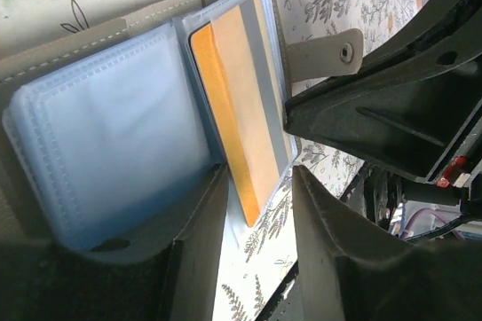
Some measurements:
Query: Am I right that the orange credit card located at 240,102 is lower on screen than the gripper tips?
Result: No.
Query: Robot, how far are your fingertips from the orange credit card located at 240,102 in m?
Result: About 0.03 metres.
